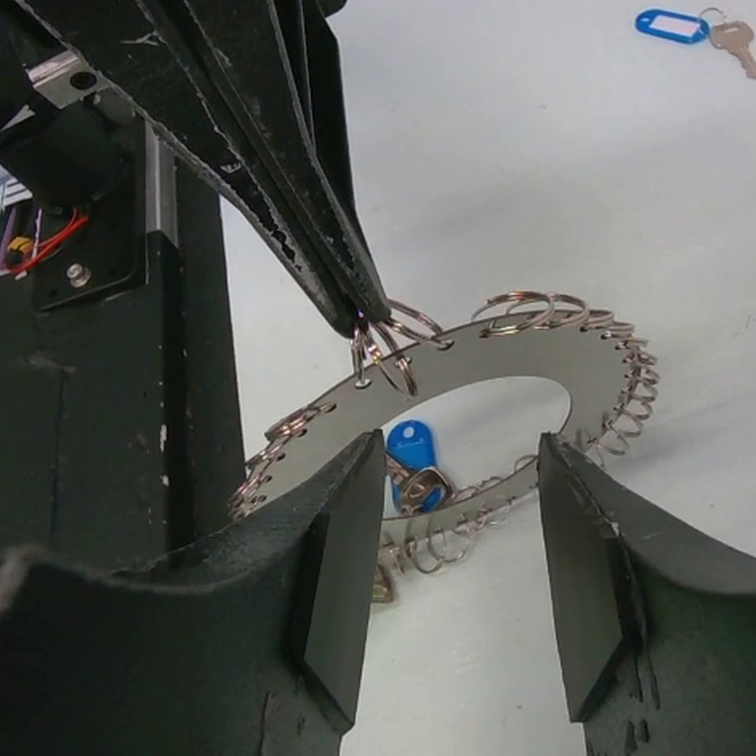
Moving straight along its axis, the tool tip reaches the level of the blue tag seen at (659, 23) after 35cm.
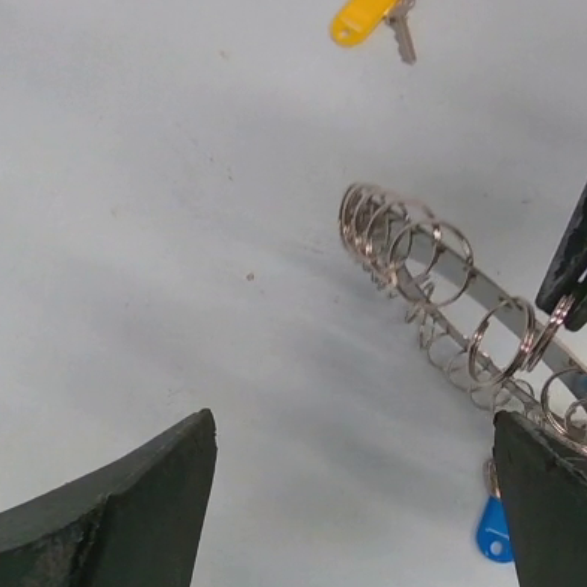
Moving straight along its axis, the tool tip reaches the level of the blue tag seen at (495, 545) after 2cm.
